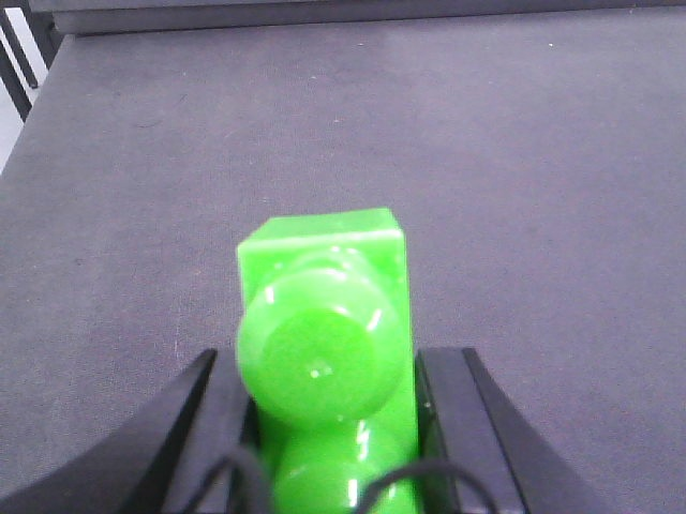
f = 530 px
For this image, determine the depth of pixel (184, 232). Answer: 60.2 centimeters
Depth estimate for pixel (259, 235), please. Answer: 11.4 centimeters
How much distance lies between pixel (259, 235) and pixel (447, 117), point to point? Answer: 68.8 centimeters
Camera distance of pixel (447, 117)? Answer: 75.6 centimeters
